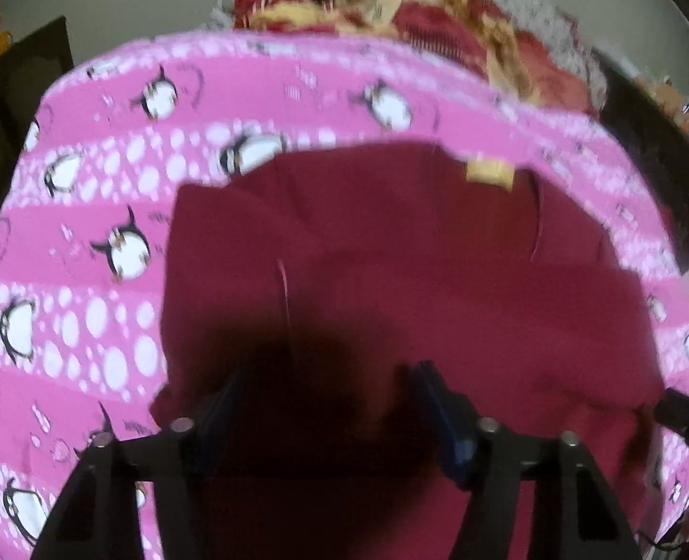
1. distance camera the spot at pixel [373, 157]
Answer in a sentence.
The range from the camera to the spot at pixel [373, 157] is 19.1 cm.
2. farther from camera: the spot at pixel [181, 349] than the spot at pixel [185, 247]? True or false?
False
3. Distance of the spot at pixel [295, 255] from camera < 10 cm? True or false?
False
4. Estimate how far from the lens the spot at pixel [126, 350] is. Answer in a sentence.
Relative to the camera, the spot at pixel [126, 350] sits at a depth of 13.3 cm.
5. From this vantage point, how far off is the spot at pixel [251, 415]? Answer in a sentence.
The distance between the camera and the spot at pixel [251, 415] comes out to 11.5 cm.
